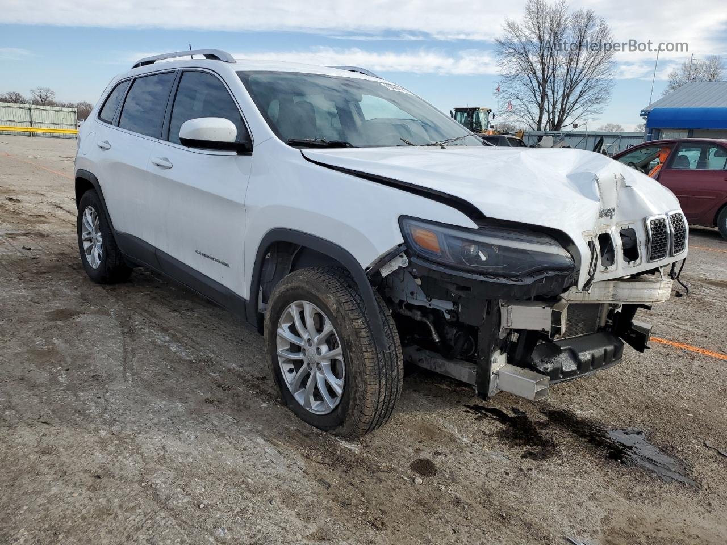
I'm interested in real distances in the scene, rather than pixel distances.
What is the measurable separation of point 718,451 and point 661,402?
538mm

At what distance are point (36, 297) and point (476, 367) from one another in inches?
152

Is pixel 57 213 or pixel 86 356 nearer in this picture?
pixel 86 356

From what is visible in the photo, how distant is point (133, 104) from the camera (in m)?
4.49

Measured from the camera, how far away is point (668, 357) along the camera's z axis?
4.16 m

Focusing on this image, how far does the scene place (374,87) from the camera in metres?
3.95

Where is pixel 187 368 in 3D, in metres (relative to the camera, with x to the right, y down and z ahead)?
(-1.09, 0.59, 3.55)

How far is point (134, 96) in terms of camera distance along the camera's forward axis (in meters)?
4.50

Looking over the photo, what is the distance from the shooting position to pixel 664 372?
153 inches

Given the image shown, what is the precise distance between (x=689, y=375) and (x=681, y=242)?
1274mm

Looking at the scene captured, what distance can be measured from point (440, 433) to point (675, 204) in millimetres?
1758

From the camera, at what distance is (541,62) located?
46.4 m

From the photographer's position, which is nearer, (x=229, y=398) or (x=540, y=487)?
(x=540, y=487)

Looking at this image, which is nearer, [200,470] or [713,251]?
[200,470]

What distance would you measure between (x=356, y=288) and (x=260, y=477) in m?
0.92

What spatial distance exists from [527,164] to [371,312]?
1.02m

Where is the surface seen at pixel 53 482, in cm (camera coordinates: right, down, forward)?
(-128, 87, 237)

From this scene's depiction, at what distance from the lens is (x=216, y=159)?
131 inches

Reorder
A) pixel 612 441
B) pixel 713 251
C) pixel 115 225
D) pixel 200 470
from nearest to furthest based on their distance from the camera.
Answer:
pixel 200 470 → pixel 612 441 → pixel 115 225 → pixel 713 251

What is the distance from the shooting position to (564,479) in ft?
8.56

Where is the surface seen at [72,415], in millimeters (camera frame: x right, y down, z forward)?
(-1469, 721, 2902)

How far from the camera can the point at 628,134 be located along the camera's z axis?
33.9 meters

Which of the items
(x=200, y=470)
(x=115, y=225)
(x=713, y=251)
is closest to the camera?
(x=200, y=470)
